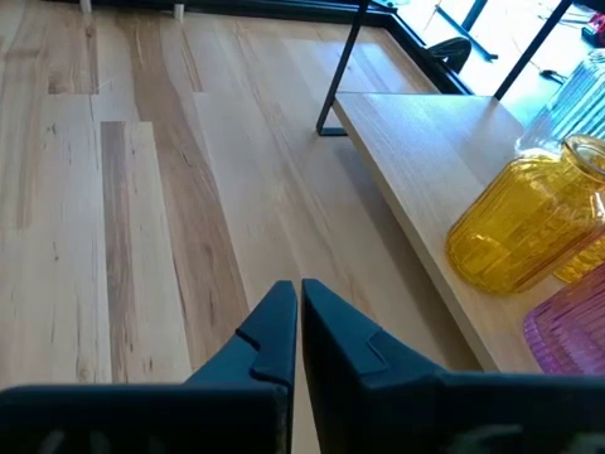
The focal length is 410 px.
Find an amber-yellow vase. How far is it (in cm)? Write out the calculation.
Location: (543, 212)
Endpoints: (506, 166), (573, 257)
Size in the image = sqrt((573 - 506)^2 + (257 - 166)^2) = 113 px
Physical size: about 6.2 cm
Distance = focal length * physical size / size in the image = 410 * 6.2 / 113 = 22.5 cm
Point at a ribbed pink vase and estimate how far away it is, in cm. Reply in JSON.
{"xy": [591, 327], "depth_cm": 21.0}
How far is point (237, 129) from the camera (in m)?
0.39
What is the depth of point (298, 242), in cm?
31.7
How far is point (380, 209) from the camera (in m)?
0.36
